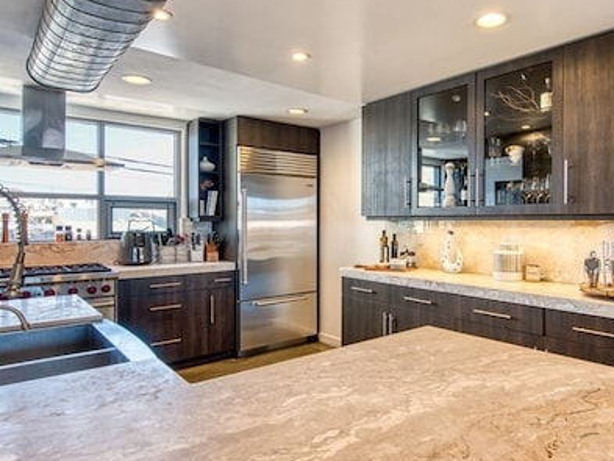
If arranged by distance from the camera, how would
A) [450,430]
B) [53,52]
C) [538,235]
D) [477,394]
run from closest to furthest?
1. [450,430]
2. [477,394]
3. [53,52]
4. [538,235]

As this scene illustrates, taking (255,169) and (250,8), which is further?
(255,169)

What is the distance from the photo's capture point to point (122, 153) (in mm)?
4728

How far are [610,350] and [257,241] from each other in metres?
3.20

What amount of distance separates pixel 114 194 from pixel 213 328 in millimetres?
1568

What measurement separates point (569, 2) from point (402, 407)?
1937mm

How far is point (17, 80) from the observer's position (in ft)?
11.6

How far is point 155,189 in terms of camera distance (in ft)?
16.0

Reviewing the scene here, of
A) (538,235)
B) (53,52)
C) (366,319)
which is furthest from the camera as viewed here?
(366,319)

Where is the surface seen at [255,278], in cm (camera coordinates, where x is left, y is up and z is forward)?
(46, -46, 457)

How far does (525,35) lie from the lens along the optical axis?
2288 mm

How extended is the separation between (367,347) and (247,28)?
1750mm

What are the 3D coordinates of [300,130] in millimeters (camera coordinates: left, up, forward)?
(38, 1036, 4849)

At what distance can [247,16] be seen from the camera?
227cm

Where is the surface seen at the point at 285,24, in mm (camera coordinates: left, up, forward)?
(95, 1024, 2331)

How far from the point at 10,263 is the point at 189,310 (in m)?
1.43

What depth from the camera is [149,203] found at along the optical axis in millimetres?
4850

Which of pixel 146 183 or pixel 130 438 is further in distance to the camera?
pixel 146 183

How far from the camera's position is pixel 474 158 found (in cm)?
289

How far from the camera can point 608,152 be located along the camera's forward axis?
2.18 meters

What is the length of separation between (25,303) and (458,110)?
9.00 ft

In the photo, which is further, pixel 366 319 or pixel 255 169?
pixel 255 169

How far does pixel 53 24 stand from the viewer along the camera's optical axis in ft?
6.95
